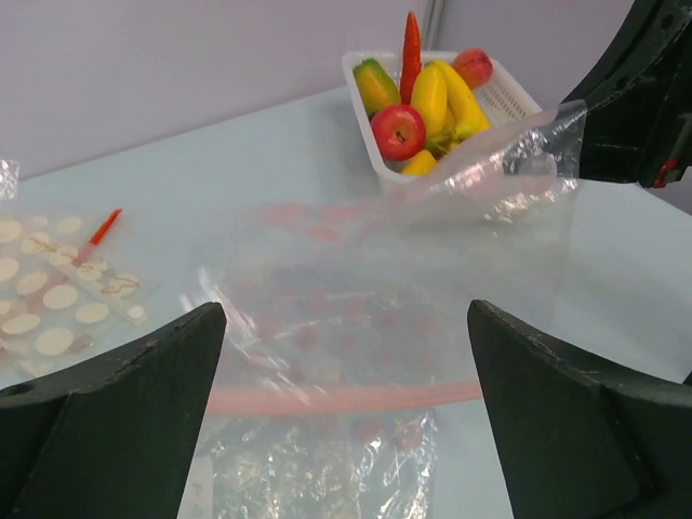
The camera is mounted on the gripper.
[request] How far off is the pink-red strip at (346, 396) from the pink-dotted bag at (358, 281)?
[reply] Measured in 3D, the distance from the pink-dotted bag at (358, 281) to the pink-red strip at (346, 396) is 0.135 m.
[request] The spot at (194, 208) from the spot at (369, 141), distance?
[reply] A straight line from the spot at (194, 208) to the spot at (369, 141) would be 0.232 m long.
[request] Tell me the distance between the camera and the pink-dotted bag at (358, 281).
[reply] The pink-dotted bag at (358, 281) sits 0.473 m from the camera.
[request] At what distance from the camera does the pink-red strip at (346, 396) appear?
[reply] The pink-red strip at (346, 396) sits 0.381 m from the camera.
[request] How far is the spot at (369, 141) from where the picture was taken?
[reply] Seen from the camera, the spot at (369, 141) lies at a depth of 0.494 m.
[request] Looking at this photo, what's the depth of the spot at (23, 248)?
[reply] From the lens, the spot at (23, 248) is about 0.460 m away.
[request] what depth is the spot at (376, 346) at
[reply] The camera is separated from the spot at (376, 346) by 0.418 m.
